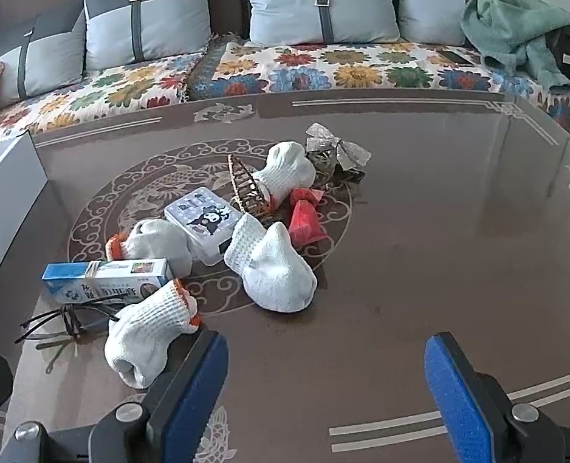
[request] Based on this photo, what's the distance between the spot at (206, 298) and the sofa at (317, 67), in millimetres?
[reply] 889
[request] What's the z-distance of the spot at (132, 16) from the camera, in millimetres?
[reply] 1201
[request] Please report the distance between the lens and the sofa at (317, 67). [millimetres]
[reply] 1030
